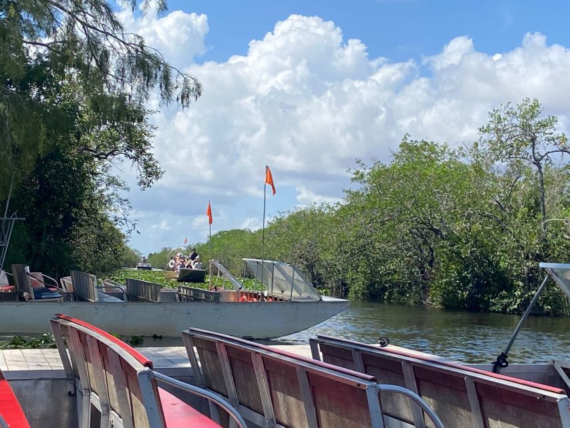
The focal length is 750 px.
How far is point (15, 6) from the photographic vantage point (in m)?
14.7

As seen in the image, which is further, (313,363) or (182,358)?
(182,358)

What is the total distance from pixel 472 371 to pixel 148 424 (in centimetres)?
195

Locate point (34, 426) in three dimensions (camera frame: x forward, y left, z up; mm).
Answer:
(6871, 2293, -1941)

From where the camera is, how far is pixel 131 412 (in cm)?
447

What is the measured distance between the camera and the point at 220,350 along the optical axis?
5703mm

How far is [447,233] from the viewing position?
121ft

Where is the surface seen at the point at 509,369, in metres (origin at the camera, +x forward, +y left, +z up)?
(7.55, -2.26, -1.56)

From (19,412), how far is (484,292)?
32.2m

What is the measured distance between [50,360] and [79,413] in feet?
7.78

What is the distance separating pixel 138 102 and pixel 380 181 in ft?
80.8

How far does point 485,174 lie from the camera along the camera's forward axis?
34.4m

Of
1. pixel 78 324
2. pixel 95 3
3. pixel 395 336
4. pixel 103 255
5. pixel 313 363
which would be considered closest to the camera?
pixel 313 363

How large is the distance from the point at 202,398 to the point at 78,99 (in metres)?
22.4

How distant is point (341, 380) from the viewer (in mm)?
4066

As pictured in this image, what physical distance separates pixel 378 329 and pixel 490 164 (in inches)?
501

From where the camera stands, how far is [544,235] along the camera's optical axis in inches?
1266

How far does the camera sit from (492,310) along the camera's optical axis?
111 ft

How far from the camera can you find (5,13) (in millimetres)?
15141

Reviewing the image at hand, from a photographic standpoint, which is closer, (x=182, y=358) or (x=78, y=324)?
(x=78, y=324)

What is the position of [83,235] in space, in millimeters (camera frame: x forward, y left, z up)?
(32312, 8682, -906)

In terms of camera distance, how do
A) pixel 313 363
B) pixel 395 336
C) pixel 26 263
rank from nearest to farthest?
pixel 313 363, pixel 395 336, pixel 26 263

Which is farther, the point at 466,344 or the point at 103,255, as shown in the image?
the point at 103,255
